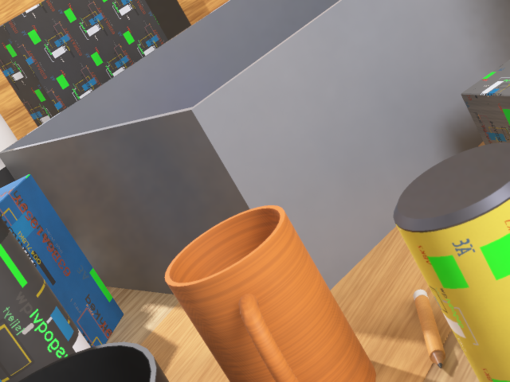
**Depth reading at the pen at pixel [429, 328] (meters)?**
0.518 m

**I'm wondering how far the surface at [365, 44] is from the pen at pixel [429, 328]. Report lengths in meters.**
0.252 m

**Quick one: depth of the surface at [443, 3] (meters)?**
0.729 m

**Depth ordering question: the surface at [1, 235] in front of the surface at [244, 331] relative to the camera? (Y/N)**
N

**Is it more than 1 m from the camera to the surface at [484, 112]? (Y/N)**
N

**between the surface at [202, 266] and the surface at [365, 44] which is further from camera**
the surface at [365, 44]

